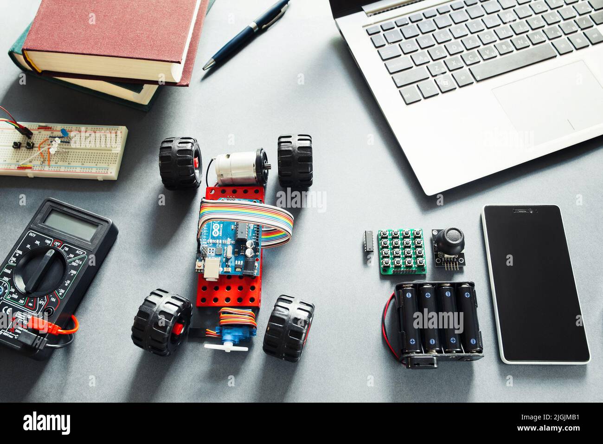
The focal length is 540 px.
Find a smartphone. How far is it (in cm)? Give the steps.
Location: (534, 285)
Edges: (514, 205), (552, 363)
Span in the image = sqrt((552 - 514)^2 + (363 - 205)^2) = 163 px
Physical span ≈ 13.6 cm
Distance = focal length * physical span / span in the image = 540 * 13.6 / 163 = 45.1 cm
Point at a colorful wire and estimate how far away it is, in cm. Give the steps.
Location: (253, 215)
Edges: (201, 207), (292, 229)
Span in the image = sqrt((292 - 201)^2 + (229 - 207)^2) = 94 px
Physical span ≈ 7.5 cm
Distance = focal length * physical span / span in the image = 540 * 7.5 / 94 = 43.1 cm
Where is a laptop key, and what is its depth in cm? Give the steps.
Location: (512, 62)
Edges: (471, 73), (554, 49)
Span in the image = sqrt((554 - 471)^2 + (73 - 49)^2) = 86 px
Physical span ≈ 8.0 cm
Distance = focal length * physical span / span in the image = 540 * 8.0 / 86 = 50.2 cm
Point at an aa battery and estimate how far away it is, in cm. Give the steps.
Location: (426, 311)
Edges: (426, 284), (432, 353)
Span in the image = sqrt((432 - 426)^2 + (353 - 284)^2) = 69 px
Physical span ≈ 5.5 cm
Distance = focal length * physical span / span in the image = 540 * 5.5 / 69 = 43.0 cm
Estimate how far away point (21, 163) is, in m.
0.49
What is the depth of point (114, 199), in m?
0.49
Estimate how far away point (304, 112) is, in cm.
51.8
